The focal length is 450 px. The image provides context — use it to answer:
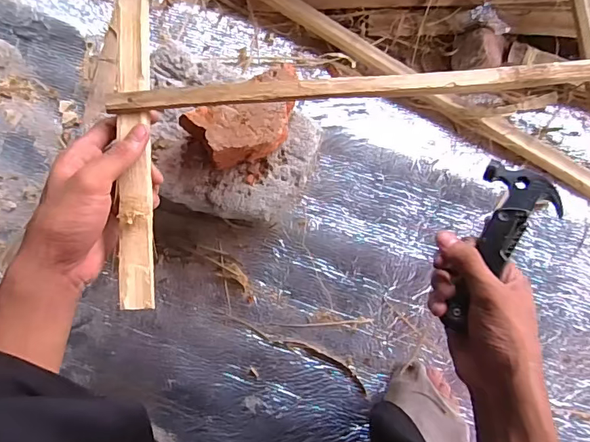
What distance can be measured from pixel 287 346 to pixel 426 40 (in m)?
0.399

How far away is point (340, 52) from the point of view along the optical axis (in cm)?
54.5

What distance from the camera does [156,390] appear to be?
51.9 centimetres

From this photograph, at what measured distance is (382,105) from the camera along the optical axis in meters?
0.545

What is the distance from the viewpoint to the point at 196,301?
0.533 metres

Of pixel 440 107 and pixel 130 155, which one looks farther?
pixel 440 107

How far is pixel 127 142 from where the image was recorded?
34.0 cm

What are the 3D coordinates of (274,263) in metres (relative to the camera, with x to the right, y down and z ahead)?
(-0.024, 0.051, 0.535)

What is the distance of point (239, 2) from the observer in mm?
571

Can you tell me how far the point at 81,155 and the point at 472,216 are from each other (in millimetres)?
407

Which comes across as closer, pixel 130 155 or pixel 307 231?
pixel 130 155

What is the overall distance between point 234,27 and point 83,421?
0.498 metres

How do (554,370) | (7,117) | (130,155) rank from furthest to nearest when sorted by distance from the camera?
1. (7,117)
2. (554,370)
3. (130,155)

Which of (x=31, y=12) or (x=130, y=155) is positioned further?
(x=31, y=12)

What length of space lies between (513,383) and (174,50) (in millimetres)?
422

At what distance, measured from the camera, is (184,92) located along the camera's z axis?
1.181 feet

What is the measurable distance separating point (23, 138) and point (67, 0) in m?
0.186

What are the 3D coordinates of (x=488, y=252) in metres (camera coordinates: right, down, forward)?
(0.166, 0.027, 0.398)

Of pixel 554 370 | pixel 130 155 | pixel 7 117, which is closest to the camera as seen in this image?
pixel 130 155

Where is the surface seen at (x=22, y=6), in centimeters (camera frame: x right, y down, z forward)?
(-34.4, -27.2, 55.8)

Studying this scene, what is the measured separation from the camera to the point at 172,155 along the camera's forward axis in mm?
450

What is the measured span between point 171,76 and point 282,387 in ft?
1.183

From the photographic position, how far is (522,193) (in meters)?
0.417
